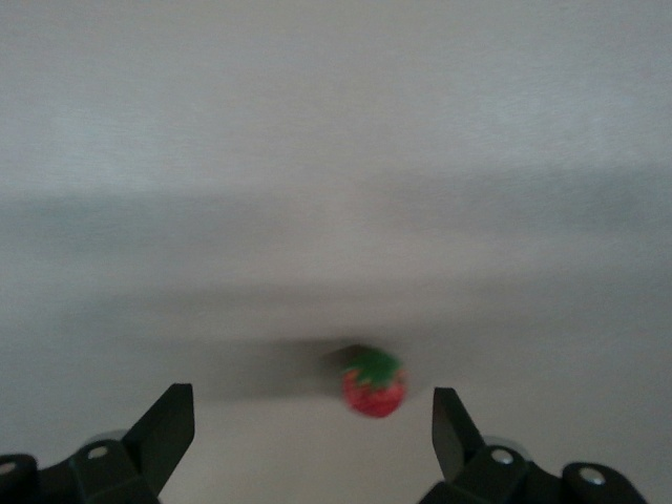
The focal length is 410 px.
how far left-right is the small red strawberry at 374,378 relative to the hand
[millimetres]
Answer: Right by 26 millimetres
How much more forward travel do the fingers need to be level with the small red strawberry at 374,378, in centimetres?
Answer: About 2.4 centimetres
